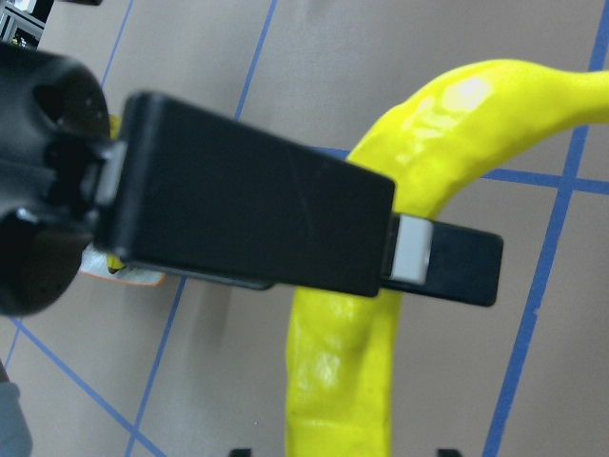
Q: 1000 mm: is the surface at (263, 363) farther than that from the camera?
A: No
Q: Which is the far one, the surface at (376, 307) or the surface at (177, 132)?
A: The surface at (376, 307)
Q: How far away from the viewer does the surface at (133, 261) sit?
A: 77 mm
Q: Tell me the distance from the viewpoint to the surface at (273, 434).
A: 446 mm
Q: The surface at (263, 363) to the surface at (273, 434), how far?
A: 71 mm
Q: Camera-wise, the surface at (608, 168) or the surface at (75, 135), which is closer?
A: The surface at (75, 135)
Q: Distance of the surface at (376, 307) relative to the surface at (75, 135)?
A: 93 mm
